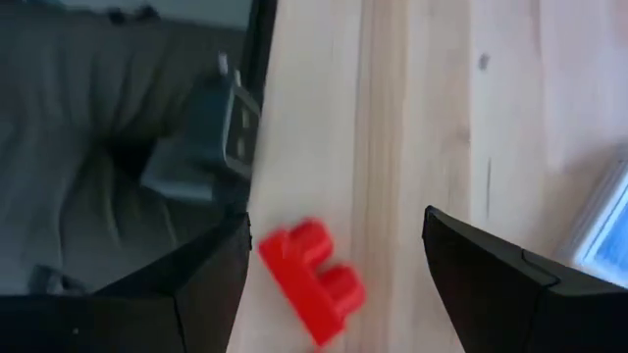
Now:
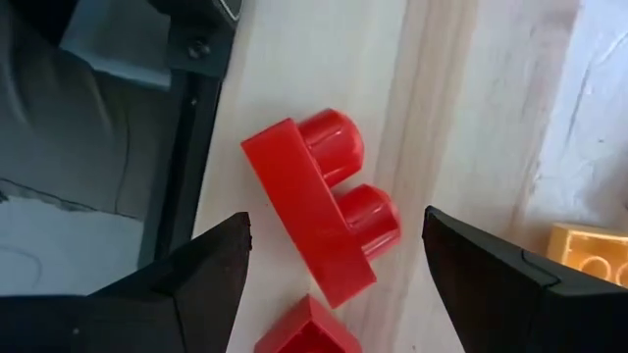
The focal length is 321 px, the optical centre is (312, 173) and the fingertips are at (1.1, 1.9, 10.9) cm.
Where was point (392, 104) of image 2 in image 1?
[354, 207]
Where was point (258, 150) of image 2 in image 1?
[265, 249]
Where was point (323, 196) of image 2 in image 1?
[309, 277]
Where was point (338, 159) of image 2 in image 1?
[316, 249]
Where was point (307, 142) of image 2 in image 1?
[296, 242]
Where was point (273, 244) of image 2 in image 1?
[278, 313]
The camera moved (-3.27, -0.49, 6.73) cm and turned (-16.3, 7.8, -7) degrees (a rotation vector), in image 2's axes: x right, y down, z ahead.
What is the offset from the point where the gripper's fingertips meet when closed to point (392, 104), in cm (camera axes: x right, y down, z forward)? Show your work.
In image 1: (354, 207)
Lens distortion: small
Corrected for the turn = (354, 207) rotated by (16.3, -7.8, 7) degrees = (311, 117)
Shift in x = 311 − 392 = -81 px
Pixels from centre = 311 − 312 = -1 px
Depth = (focal length × move right − pixels from centre × move ahead) ÷ shift = (321 × (-3.27) − (-1) × 6.73) ÷ (-81) = (-1049.67 − (-6.73)) ÷ (-81) = -1042.94 ÷ (-81) = 12.9 cm
Right of the camera = (x − centre x) × depth ÷ focal length = (392 − 312) × 12.9 ÷ 321 = 3.2 cm
Down from the camera = (y − centre y) × depth ÷ focal length = (104 − 173) × 12.9 ÷ 321 = -2.8 cm
From the fingertips = (right, down, depth) − fingertips = (3.2, -2.8, 12.9) − (1.1, 1.9, 10.9) = (2.1, -4.7, 2.0) cm
Between the fingers? no
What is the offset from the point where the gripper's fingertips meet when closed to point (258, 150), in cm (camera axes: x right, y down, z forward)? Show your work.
In image 1: (265, 249)
Lens distortion: small
Corrected for the turn = (265, 249) rotated by (16.3, -7.8, 7) degrees = (217, 148)
Shift in x = 217 − 258 = -41 px
Pixels from centre = 217 − 312 = -95 px
Depth = (focal length × move right − pixels from centre × move ahead) ÷ shift = (321 × (-3.27) − (-95) × 6.73) ÷ (-41) = (-1049.67 − (-639.35)) ÷ (-41) = -410.32 ÷ (-41) = 10.0 cm
Right of the camera = (x − centre x) × depth ÷ focal length = (258 − 312) × 10.0 ÷ 321 = -1.7 cm
Down from the camera = (y − centre y) × depth ÷ focal length = (150 − 173) × 10.0 ÷ 321 = -0.7 cm
From the fingertips = (right, down, depth) − fingertips = (-1.7, -0.7, 10.0) − (1.1, 1.9, 10.9) = (-2.8, -2.6, -0.9) cm
Between the fingers? no
